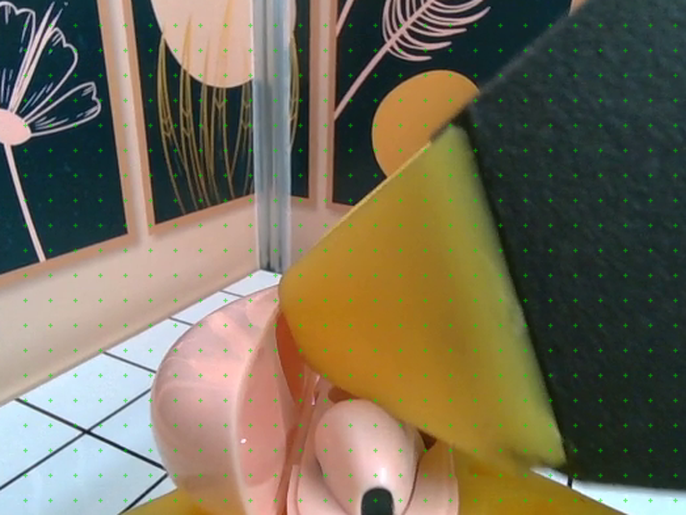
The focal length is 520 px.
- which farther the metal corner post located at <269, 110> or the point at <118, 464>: metal corner post located at <269, 110>
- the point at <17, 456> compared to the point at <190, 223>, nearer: point at <17, 456>
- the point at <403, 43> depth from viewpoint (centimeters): 70.4
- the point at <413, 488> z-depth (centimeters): 6.1
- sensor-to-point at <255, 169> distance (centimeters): 83.5
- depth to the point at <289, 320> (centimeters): 7.0
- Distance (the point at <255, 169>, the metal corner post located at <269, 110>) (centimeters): 9.3
